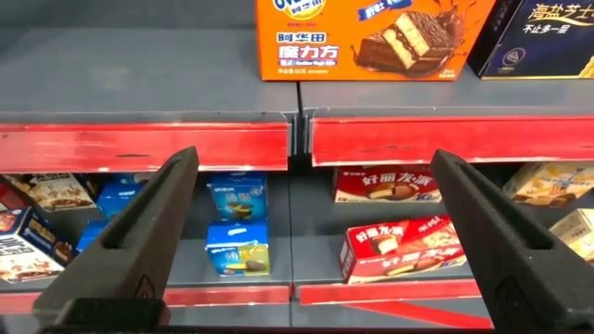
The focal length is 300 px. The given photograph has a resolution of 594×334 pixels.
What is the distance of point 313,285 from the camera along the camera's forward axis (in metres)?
0.57

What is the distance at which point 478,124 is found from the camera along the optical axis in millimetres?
244

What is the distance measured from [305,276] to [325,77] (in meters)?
0.41

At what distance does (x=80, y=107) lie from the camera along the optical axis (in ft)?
0.80

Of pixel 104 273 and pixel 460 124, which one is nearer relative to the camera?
pixel 104 273

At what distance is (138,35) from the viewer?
31.8 centimetres

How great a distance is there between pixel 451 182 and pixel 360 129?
134mm

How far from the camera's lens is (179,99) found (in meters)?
0.25

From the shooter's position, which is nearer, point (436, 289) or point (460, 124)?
point (460, 124)

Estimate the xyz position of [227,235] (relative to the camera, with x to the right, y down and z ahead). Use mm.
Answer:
(-107, 108, 478)

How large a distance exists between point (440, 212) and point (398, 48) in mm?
489

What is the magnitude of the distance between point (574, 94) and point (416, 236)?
0.985ft

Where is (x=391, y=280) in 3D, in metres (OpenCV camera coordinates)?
(0.178, 0.213, 0.566)

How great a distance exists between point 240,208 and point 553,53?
1.622 feet

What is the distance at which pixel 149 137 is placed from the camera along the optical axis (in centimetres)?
23.9

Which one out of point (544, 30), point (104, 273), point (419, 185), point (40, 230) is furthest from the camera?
point (419, 185)

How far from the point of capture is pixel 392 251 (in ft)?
1.59

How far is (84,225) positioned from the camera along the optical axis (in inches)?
23.96

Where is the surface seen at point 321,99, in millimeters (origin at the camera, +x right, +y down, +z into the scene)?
(21, -55, 251)

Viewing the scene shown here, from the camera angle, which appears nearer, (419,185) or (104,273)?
(104,273)

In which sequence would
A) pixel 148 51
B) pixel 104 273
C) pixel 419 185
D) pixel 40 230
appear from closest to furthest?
1. pixel 104 273
2. pixel 148 51
3. pixel 40 230
4. pixel 419 185

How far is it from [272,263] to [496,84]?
18.33 inches

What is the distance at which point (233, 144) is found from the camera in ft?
0.81
